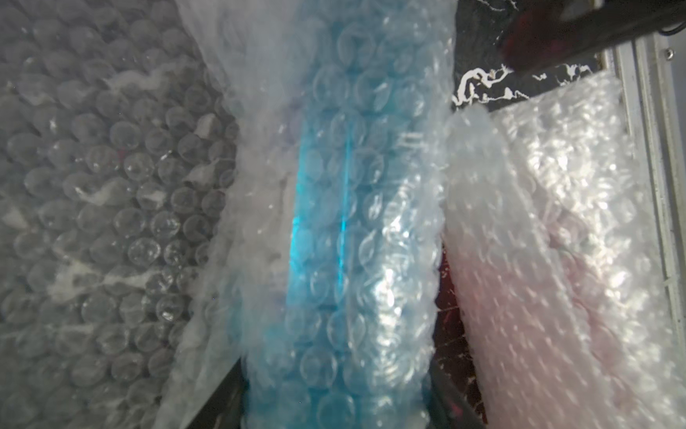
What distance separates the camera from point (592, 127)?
3.56 inches

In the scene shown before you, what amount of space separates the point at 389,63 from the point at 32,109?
11.4cm

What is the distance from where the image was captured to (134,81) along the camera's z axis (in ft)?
0.304

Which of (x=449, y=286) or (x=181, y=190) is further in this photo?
(x=449, y=286)

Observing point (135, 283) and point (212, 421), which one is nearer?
point (212, 421)

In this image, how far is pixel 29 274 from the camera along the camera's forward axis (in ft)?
0.266

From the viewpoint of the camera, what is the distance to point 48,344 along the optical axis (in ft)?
0.270

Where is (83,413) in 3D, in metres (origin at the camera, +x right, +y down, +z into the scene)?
(-0.087, 0.062, 0.085)

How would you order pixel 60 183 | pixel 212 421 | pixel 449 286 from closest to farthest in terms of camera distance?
pixel 212 421 → pixel 60 183 → pixel 449 286

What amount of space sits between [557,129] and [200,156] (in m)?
0.131

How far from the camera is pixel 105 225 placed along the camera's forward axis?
89mm

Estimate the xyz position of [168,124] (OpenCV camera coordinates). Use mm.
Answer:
(-65, -31, 96)

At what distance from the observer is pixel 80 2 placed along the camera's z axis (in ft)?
0.286

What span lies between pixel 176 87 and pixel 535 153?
0.133 meters

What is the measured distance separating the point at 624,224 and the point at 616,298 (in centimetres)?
2.3

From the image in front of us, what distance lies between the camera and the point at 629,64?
21.8cm

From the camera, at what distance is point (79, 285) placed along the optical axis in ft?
0.281
